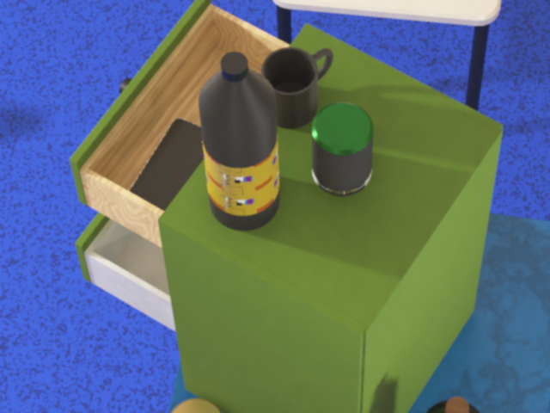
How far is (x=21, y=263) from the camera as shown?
3832mm

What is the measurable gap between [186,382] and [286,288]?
0.530m

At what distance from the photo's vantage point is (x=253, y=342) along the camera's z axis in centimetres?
248.3

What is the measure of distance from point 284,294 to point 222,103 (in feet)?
0.980

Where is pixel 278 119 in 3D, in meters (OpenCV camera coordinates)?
(0.005, -0.110, 2.380)

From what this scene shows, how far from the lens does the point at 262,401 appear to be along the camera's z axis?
2646 mm

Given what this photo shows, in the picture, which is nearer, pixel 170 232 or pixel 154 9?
pixel 170 232

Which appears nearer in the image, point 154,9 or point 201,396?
point 201,396

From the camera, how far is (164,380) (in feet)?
12.144

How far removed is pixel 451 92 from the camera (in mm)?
4004

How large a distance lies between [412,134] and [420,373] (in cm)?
46.7

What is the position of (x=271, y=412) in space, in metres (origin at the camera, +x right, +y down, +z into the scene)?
(-0.004, 0.290, 2.661)

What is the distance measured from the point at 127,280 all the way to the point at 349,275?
17.89 inches

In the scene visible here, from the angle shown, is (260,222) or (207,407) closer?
(260,222)

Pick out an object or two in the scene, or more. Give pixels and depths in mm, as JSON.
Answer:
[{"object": "bottle", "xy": [240, 144], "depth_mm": 2144}, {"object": "mug", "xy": [296, 83], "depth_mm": 2422}]

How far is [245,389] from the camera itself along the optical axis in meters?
2.648

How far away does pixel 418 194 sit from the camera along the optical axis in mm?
2346

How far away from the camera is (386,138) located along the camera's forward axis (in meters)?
2.385
